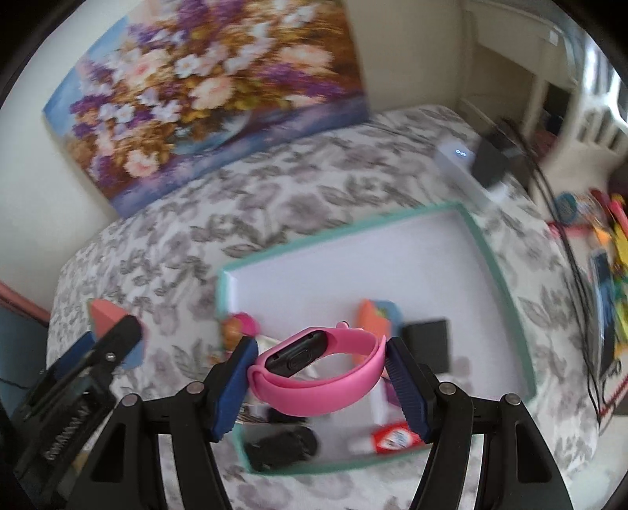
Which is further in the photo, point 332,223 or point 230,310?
point 332,223

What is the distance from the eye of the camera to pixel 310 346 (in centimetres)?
11.9

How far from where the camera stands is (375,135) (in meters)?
0.352

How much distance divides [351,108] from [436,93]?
0.238 metres

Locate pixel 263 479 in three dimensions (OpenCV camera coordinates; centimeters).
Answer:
(-6.0, 22.1, 18.7)

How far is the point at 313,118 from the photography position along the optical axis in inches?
14.01

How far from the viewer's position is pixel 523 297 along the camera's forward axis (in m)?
0.205

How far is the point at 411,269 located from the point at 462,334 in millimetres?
89

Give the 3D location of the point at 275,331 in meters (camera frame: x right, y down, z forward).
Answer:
(-0.046, 0.060, 0.253)

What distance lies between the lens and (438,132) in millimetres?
333

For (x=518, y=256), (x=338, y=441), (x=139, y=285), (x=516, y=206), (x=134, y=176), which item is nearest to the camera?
(x=338, y=441)

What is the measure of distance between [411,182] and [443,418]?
30.5 centimetres

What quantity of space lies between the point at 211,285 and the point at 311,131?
0.311 meters

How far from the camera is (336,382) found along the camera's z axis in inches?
3.48

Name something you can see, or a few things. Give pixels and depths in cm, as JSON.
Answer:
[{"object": "small red-and-white packet", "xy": [394, 434], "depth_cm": 17.0}]

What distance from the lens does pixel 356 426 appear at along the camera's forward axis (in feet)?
0.646

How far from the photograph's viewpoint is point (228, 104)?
1.008 feet

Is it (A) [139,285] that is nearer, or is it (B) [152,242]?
(A) [139,285]
